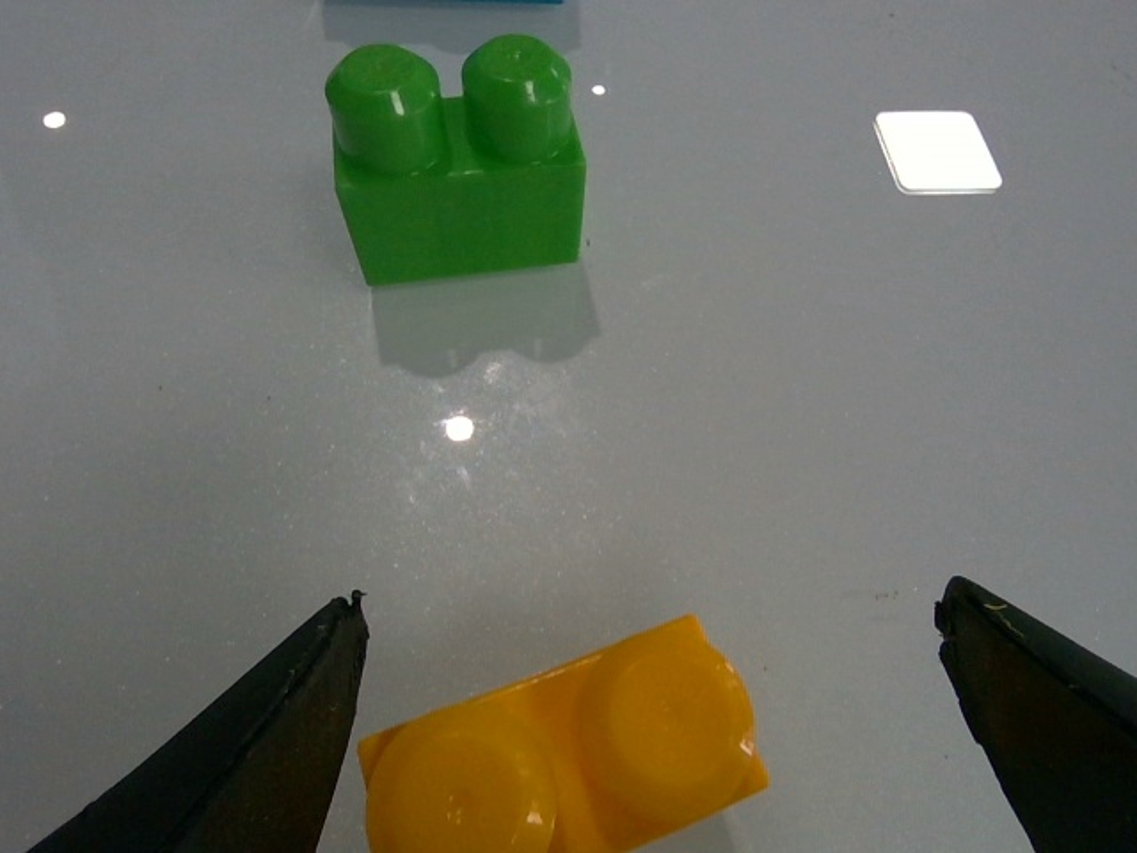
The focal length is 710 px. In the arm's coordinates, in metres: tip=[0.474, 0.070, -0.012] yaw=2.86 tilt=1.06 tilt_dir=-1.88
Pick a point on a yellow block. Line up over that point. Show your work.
Yellow block: at (569, 749)
Where the gripper would land: (611, 626)
Gap right in the picture ~ -0.007 m
Gap up in the picture ~ -0.020 m
Picture right, in the arm's axes = (cos(yaw), sin(yaw)) = (cos(2.86), sin(2.86)) = (-0.961, 0.278)
Picture up, in the arm's axes = (-sin(yaw), cos(yaw)) = (-0.278, -0.961)
Move = gap right * picture right + gap up * picture up = -0.007 * (-0.961, 0.278) + (-0.020) * (-0.278, -0.961) = (0.012, 0.017) m
Target = tip + move = (0.474, 0.070) + (0.012, 0.017) = (0.486, 0.087) m
Distance to move = sqrt(0.012**2 + 0.017**2) = 0.021 m
Lined up already (within 0.02 m)? 0.021 >= 0.02, so no
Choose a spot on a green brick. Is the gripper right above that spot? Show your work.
Green brick: at (457, 159)
Where the gripper would land: (611, 626)
Gap right in the picture ~ -0.037 m
Gap up in the picture ~ 0.115 m
Picture right, in the arm's axes = (cos(yaw), sin(yaw)) = (cos(2.86), sin(2.86)) = (-0.961, 0.278)
Picture up, in the arm's axes = (-sin(yaw), cos(yaw)) = (-0.278, -0.961)
Move = gap right * picture right + gap up * picture up = -0.037 * (-0.961, 0.278) + 0.115 * (-0.278, -0.961) = (0.004, -0.121) m
Target = tip + move = (0.474, 0.070) + (0.004, -0.121) = (0.478, -0.051) m
Distance to move = sqrt(0.004**2 + (-0.121)**2) = 0.121 m
Lined up (within 0.02 m)? 0.121 >= 0.02, so no
